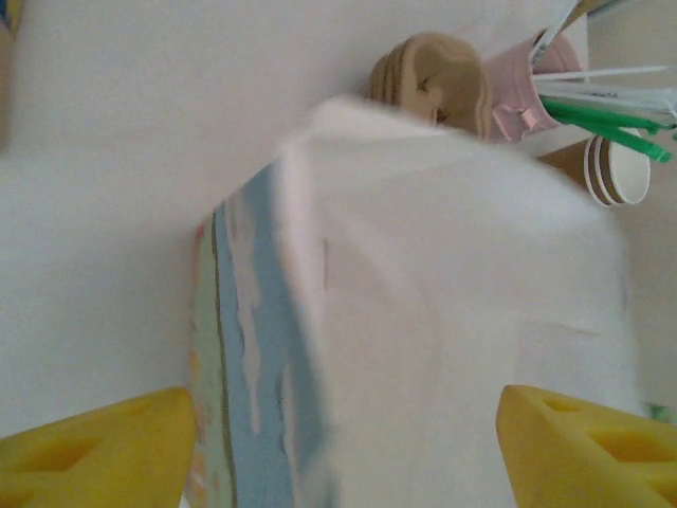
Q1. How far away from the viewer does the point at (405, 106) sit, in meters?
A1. 0.331

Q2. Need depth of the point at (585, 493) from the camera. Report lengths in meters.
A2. 0.062

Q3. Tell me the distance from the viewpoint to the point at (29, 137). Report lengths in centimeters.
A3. 27.4

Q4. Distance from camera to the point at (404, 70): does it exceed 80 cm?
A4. No.

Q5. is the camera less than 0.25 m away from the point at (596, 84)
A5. No.

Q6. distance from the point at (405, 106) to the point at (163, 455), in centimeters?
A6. 30.9

